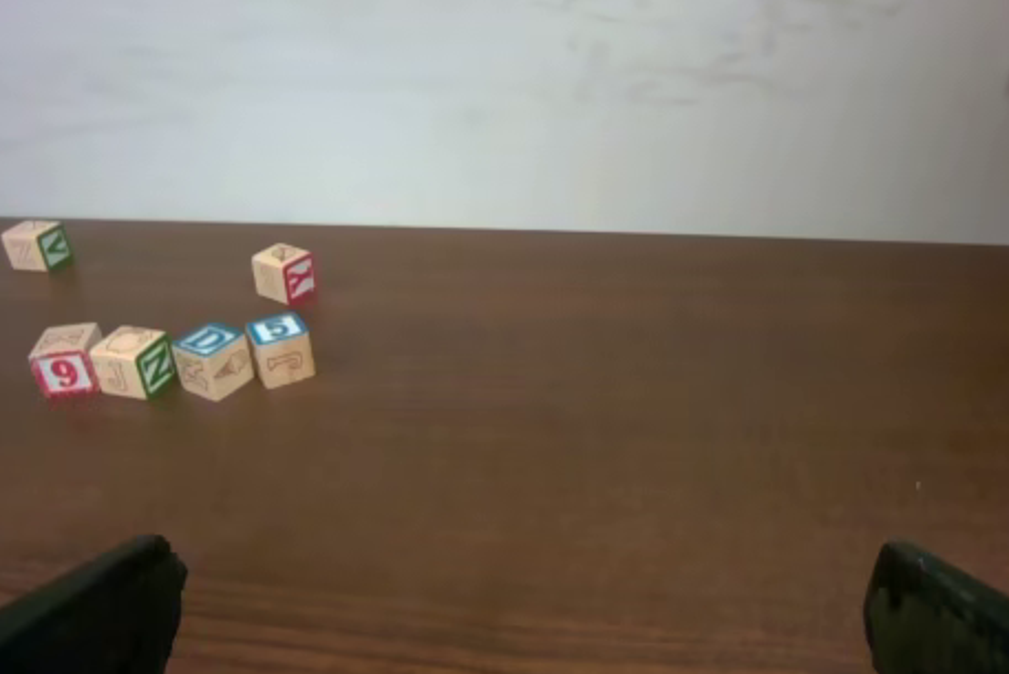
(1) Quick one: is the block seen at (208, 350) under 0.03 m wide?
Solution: No.
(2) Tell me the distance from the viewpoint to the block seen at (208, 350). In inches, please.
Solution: 15.8
